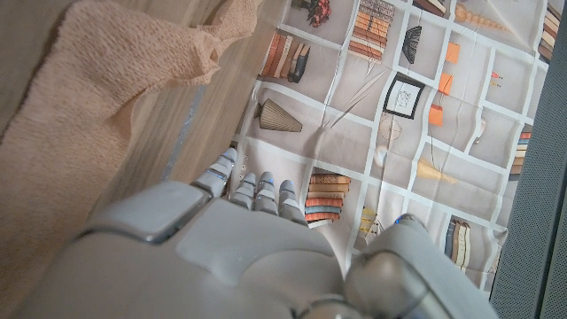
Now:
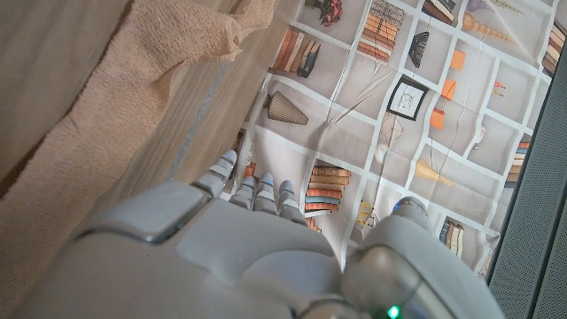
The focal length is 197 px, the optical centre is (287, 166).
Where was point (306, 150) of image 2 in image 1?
[303, 158]
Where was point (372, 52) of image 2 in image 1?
[364, 51]
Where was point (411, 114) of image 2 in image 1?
[408, 113]
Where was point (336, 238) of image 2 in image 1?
[339, 248]
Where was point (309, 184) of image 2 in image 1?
[308, 194]
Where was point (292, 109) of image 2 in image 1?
[285, 116]
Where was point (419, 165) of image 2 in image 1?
[420, 164]
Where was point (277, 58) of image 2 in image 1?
[266, 63]
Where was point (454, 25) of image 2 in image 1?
[447, 17]
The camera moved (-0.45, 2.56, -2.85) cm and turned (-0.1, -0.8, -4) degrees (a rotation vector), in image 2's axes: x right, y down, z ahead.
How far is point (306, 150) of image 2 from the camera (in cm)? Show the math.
Same point in image 1: (303, 158)
Lens distortion: small
Corrected for the turn = (303, 158) rotated by (0.1, 0.8, 4) degrees = (306, 159)
Parallax in y = 159 − 150 = 9 px, too small to triangulate
Depth by eye ≈ 57.1 cm
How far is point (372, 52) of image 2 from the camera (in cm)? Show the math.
Same point in image 1: (364, 51)
Lens distortion: small, but non-square pixels can throw off triangulation
Depth by eye ≈ 58.9 cm
